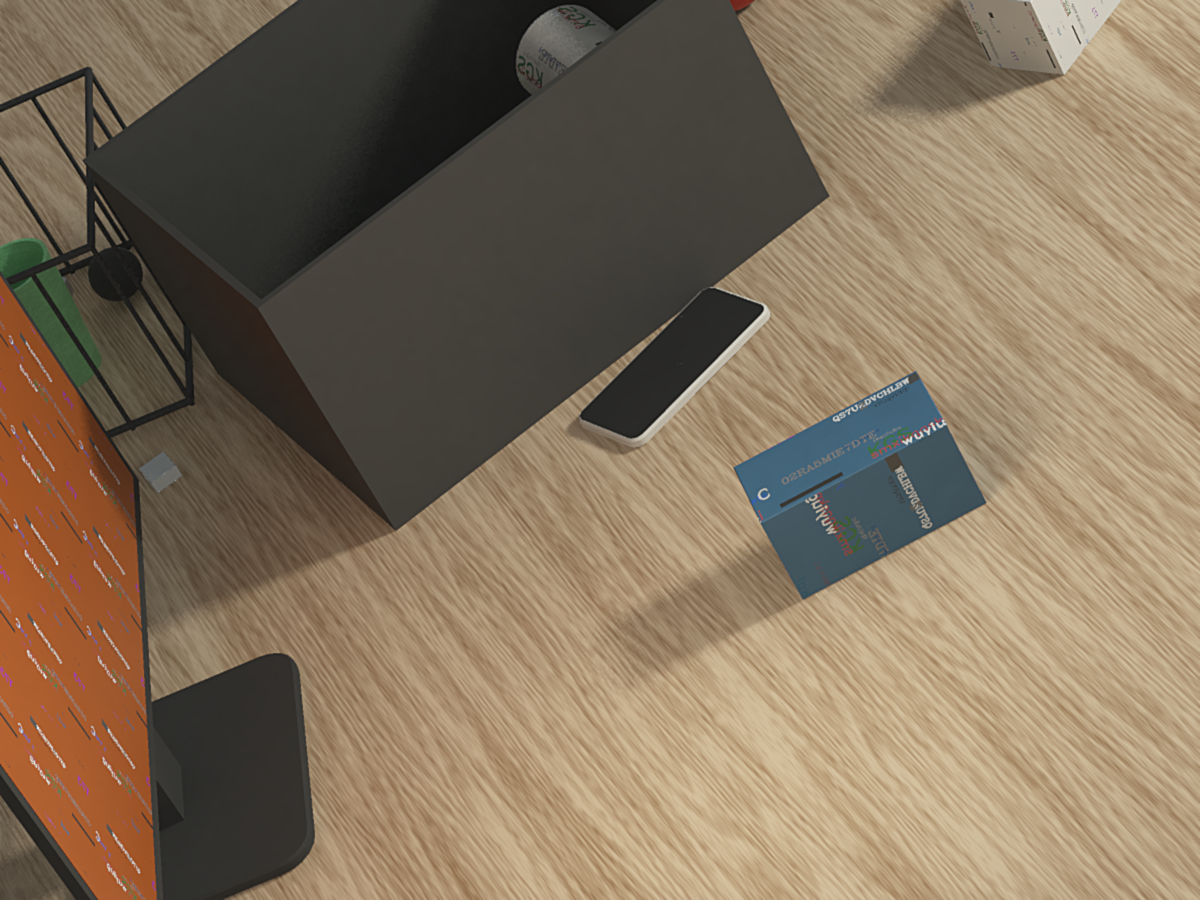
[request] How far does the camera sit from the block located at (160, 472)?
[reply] 3.6 metres
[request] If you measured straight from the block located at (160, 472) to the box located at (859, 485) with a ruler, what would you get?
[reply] 0.7 metres
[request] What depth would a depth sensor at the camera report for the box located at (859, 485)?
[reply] 3.1 metres
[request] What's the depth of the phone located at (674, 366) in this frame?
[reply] 3.4 metres
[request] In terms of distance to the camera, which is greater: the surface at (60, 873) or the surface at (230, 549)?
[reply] The surface at (230, 549)
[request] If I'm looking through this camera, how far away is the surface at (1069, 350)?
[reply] 3.2 metres
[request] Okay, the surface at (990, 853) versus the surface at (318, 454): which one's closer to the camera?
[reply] The surface at (990, 853)
